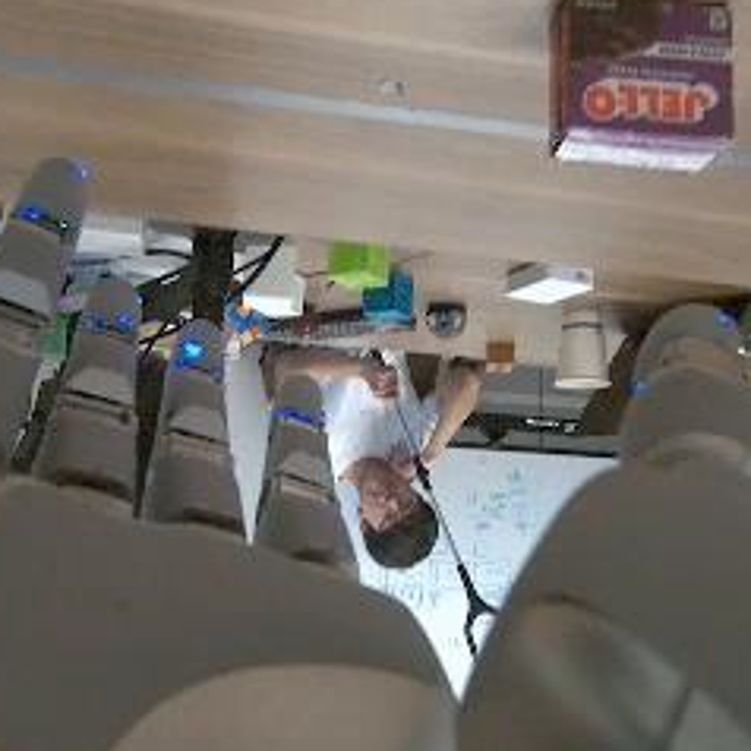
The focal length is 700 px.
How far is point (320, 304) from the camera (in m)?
1.17
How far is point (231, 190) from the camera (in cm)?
63.7
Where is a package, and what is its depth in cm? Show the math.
Position in the image: (642, 80)
Edges: (553, 83), (733, 83)
Span in pixels = 733 - 553 = 180 px
Real span: about 9.2 cm
Distance = focal length * real span / span in pixels = 700 * 9.2 / 180 = 35.8 cm
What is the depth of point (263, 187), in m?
0.63
